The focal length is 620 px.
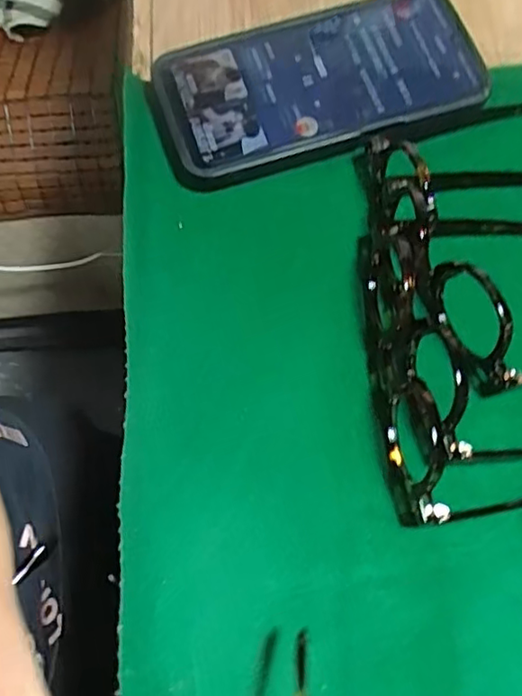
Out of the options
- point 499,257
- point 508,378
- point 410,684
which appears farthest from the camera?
point 499,257

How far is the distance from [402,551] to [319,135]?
0.203 meters

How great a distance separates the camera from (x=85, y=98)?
31.71 inches

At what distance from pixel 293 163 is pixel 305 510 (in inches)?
6.74

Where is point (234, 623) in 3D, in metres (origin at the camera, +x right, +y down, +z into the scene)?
(-0.011, 0.109, 0.243)

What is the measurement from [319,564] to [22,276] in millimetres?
791

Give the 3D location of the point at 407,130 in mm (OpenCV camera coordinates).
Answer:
(75, -112, 323)

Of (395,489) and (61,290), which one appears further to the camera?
(61,290)

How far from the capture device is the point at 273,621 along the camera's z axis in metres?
0.244

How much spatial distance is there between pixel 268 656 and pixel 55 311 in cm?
82.2

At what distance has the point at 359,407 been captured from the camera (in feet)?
0.914

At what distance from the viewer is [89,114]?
0.810 metres

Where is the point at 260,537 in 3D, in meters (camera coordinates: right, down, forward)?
(0.000, 0.079, 0.256)

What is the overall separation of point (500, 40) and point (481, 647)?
0.318 meters

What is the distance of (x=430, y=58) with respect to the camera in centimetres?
33.1

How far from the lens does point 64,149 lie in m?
0.827

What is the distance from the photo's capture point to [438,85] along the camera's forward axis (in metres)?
0.328

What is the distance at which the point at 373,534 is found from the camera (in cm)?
25.9

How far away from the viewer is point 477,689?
0.776 feet

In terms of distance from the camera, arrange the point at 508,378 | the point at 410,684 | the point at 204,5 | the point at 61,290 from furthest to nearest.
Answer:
the point at 61,290 > the point at 204,5 > the point at 508,378 > the point at 410,684

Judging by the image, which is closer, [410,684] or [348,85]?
[410,684]

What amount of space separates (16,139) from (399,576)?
30.20 inches

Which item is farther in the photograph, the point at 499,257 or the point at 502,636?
the point at 499,257
